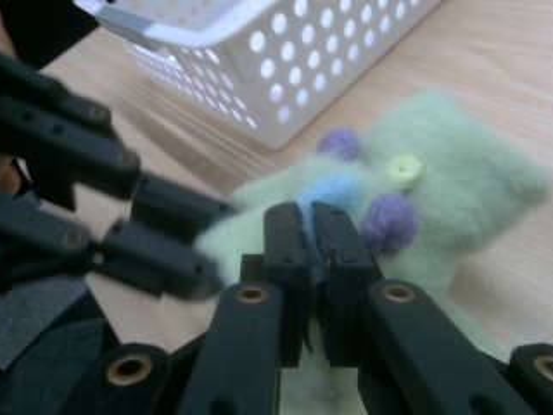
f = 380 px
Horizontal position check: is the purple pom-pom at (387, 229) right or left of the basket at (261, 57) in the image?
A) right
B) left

A)

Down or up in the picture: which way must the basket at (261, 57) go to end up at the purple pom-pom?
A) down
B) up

A)

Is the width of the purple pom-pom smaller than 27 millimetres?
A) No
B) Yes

B)

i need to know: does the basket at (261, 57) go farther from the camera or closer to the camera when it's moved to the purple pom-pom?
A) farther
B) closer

B)

